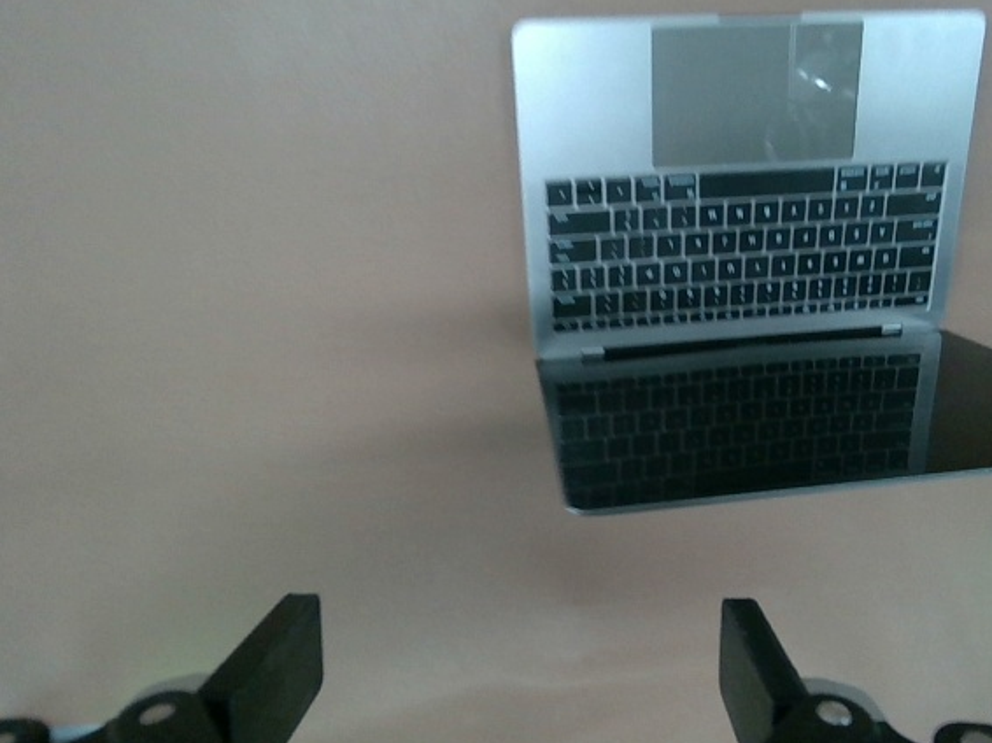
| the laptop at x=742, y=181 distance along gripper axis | 295 mm |
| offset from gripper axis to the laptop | 125 mm right and 151 mm up |
